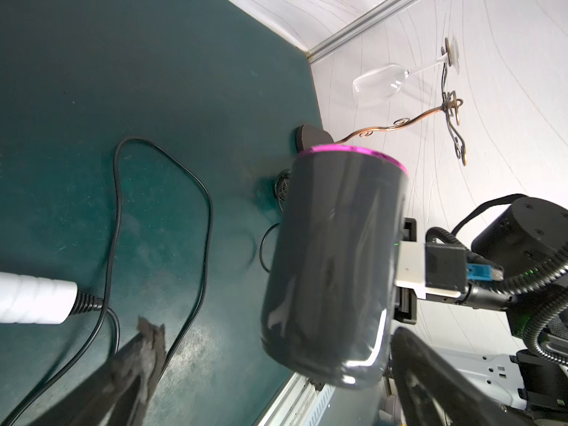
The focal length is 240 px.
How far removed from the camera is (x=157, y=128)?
31.6cm

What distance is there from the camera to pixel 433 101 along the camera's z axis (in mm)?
654

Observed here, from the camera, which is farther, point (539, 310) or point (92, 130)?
point (92, 130)

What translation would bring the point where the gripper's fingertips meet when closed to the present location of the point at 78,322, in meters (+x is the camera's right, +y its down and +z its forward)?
(-0.198, 0.053, 0.132)

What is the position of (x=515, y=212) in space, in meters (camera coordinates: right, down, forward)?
(0.216, -0.001, 0.231)

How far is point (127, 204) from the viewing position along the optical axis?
0.903ft

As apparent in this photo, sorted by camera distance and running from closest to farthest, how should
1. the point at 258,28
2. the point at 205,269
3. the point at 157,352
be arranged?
the point at 157,352, the point at 205,269, the point at 258,28

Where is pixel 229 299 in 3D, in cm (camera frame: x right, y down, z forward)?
(-8.7, 12.7, 37.8)

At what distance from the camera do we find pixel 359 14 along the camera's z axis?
2.206ft

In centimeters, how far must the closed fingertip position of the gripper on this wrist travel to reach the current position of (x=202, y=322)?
28.0

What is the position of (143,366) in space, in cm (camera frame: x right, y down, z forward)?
(-4.9, 5.0, 8.2)

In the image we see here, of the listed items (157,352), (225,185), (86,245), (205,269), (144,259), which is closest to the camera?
(157,352)

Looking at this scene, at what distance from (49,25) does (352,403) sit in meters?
0.880

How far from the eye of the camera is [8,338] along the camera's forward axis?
0.628 ft

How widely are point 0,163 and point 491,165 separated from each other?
87.6 centimetres

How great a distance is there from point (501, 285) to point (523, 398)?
0.345m

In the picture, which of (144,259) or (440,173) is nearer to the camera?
(144,259)

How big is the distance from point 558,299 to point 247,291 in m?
0.359

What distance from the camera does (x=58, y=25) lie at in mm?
241

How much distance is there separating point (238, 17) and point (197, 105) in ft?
0.846

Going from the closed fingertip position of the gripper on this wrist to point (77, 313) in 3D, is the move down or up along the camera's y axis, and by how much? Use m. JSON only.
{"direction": "down", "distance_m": 0.039}

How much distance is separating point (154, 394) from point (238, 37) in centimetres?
58.2

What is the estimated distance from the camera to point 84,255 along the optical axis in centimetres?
23.8

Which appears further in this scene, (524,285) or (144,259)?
(144,259)

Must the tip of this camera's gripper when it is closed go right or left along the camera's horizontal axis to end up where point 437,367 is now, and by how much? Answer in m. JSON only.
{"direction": "right", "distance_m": 0.050}

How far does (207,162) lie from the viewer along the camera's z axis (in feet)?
1.241

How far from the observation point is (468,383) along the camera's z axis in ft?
0.229
